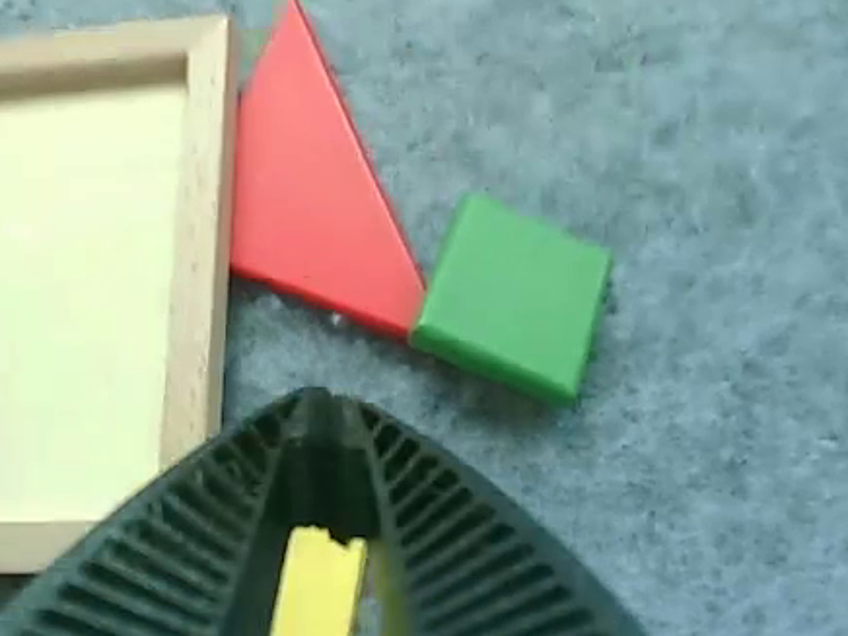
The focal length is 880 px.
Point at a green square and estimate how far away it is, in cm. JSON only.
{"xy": [514, 296], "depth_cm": 17.9}
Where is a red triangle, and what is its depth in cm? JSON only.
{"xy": [316, 232], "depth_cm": 19.6}
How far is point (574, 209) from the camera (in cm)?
19.7
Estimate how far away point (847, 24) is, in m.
0.21
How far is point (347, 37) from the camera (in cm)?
21.9
